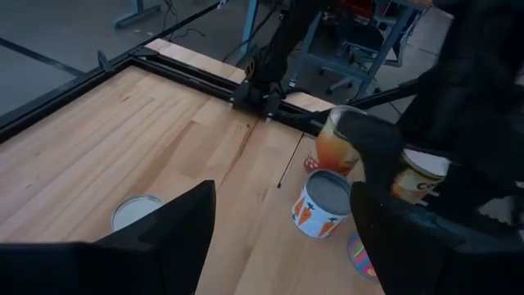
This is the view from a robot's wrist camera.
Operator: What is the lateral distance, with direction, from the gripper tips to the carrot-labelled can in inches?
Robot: 2.1 inches right
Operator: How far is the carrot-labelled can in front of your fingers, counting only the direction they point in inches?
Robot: 6.4 inches
